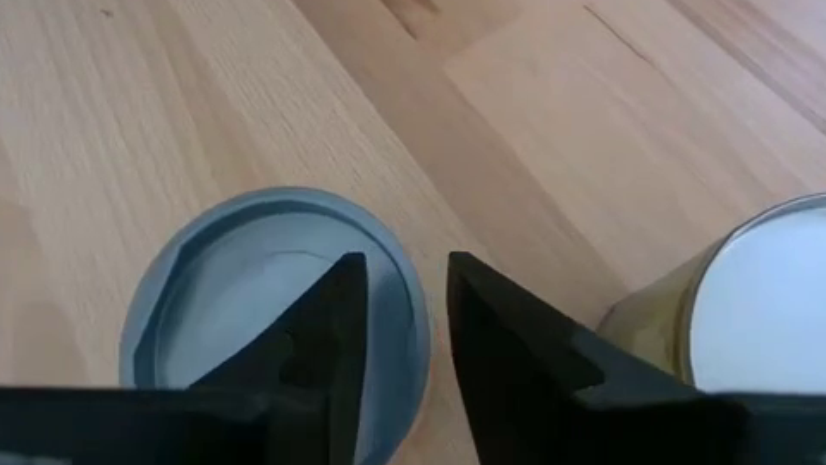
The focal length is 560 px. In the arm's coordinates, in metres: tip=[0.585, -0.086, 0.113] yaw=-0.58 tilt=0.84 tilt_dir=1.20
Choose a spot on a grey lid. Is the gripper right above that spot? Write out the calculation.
Grey lid: pixel (241, 262)
Spot straight below the gripper: (408, 282)
Error right in the image ≈ -0.038 m
Error up in the image ≈ 0.007 m
Image right, in the arm's axes = (cos(yaw), sin(yaw)) = (cos(-0.58), sin(-0.58)) = (0.836, -0.548)
Image up, in the arm's axes = (-sin(yaw), cos(yaw)) = (0.548, 0.836)
Move = error right × image right + error up × image up = -0.038 × (0.836, -0.548) + 0.007 × (0.548, 0.836) = (-0.028, 0.027) m
New position = tip + move = (0.585, -0.086) + (-0.028, 0.027) = (0.557, -0.059) m
Distance to move = √((-0.028)² + 0.027²) = 0.039 m
Lined up (within 0.02 m)? 0.039 ≥ 0.02, so no
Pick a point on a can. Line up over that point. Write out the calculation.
Can: pixel (763, 319)
Spot straight below the gripper: (408, 282)
Error right in the image ≈ 0.065 m
Error up in the image ≈ -0.010 m
Image right, in the arm's axes = (cos(yaw), sin(yaw)) = (cos(-0.58), sin(-0.58)) = (0.836, -0.548)
Image up, in the arm's axes = (-sin(yaw), cos(yaw)) = (0.548, 0.836)
Move = error right × image right + error up × image up = 0.065 × (0.836, -0.548) + (-0.010) × (0.548, 0.836) = (0.049, -0.044) m
New position = tip + move = (0.585, -0.086) + (0.049, -0.044) = (0.634, -0.130) m
Distance to move = √(0.049² + (-0.044)²) = 0.066 m
Lined up already (within 0.02 m)? 0.066 ≥ 0.02, so no
